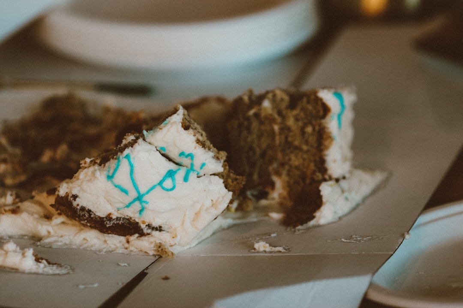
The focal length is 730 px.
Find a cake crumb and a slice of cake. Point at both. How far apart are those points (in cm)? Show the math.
Cake crumb: pixel (268, 248), depth ≈ 38.7 cm
Slice of cake: pixel (152, 186), depth ≈ 37.4 cm
Gap in the image plane ≈ 6.9 cm
Depth gap = 38.7 - 37.4 = 1.3 cm
Total distance = √(gap in the image plane² + depth gap²) = √(6.9² + 1.3²) = 7.0 cm
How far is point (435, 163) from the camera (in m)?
0.47
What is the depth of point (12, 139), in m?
0.49
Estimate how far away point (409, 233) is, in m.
0.40
